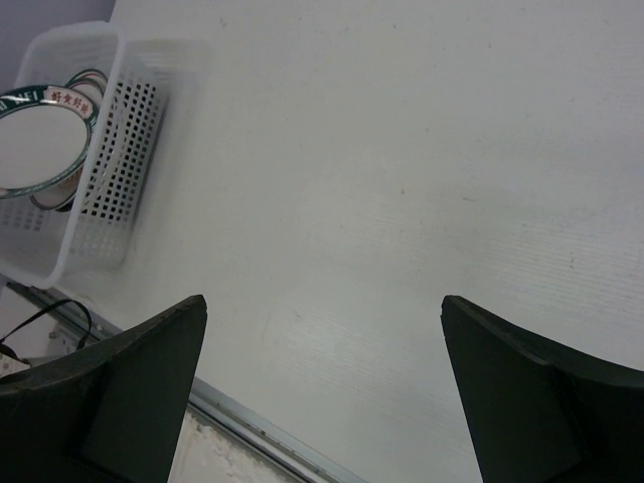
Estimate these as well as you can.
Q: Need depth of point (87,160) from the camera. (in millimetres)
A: 477
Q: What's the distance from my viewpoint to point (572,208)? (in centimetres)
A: 31.4
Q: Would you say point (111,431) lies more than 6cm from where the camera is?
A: yes
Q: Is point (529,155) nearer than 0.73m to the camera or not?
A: yes
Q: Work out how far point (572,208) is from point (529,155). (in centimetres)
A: 5.7
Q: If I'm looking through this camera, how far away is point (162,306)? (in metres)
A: 0.522
